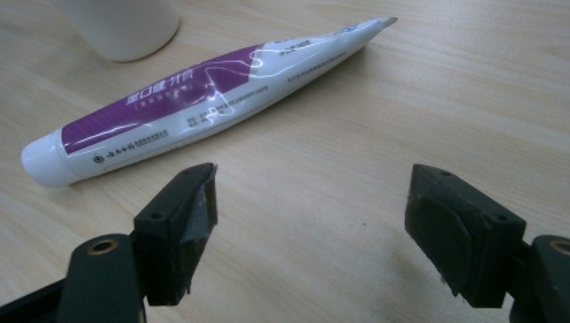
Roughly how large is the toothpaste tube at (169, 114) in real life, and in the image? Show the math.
Actual span ~ 19.6 cm
Opposite edges: (31, 175), (390, 17)
Span in pixels = sqrt((390 - 31)**2 + (175 - 17)**2) = 392 px
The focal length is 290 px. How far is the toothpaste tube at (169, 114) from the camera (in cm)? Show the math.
Distance = focal length * actual span / span in pixels = 290 * 19.6 / 392 = 14.5 cm
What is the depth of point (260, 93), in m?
0.15
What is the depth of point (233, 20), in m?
0.22
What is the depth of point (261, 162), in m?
0.15
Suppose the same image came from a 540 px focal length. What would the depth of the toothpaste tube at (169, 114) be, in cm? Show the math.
Distance = focal length * actual span / span in pixels = 540 * 19.6 / 392 = 27.0 cm
